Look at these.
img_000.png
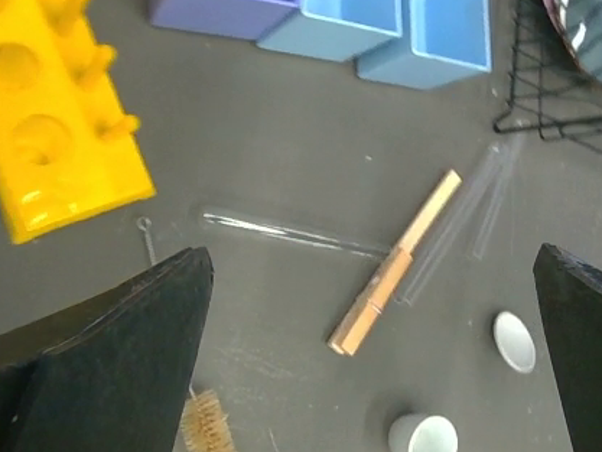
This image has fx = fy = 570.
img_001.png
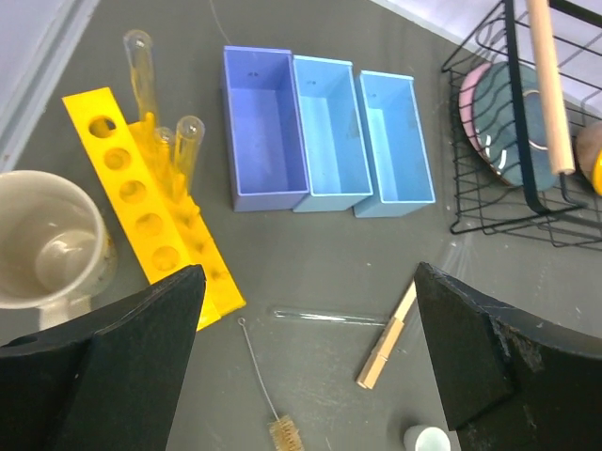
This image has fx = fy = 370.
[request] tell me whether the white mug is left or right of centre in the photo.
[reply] left
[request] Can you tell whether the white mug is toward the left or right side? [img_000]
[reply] right
